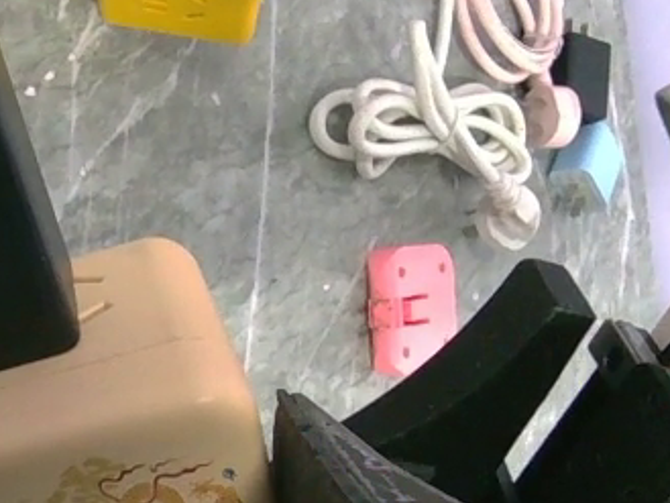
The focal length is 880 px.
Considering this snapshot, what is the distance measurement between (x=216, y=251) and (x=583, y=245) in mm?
347

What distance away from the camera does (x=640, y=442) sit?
18.1 cm

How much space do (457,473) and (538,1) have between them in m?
0.437

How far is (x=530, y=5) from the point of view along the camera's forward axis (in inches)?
23.27

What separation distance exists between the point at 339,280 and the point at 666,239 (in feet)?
1.328

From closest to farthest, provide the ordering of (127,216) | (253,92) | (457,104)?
(127,216)
(253,92)
(457,104)

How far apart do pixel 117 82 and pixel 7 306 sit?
0.227 m

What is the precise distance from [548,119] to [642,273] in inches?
8.55

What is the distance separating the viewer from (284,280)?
408 millimetres

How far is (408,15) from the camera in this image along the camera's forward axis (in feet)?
1.624

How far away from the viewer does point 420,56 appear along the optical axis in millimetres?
431

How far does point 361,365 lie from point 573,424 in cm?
24.9

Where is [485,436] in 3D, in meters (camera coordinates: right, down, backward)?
(0.032, 0.042, -0.208)

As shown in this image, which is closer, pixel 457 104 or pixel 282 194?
pixel 282 194

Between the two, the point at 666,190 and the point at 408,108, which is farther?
the point at 666,190

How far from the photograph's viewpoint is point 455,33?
53.0 centimetres

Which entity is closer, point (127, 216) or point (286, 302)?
point (127, 216)

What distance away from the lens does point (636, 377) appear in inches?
7.32

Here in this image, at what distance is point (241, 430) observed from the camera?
0.414ft

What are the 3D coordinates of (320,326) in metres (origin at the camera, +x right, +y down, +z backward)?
(-0.009, 0.036, -0.428)

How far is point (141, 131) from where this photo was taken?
1.136 ft

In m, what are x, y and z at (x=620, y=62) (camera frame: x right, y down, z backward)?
(0.199, -0.136, -0.709)

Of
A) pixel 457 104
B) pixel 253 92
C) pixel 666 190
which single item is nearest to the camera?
pixel 253 92
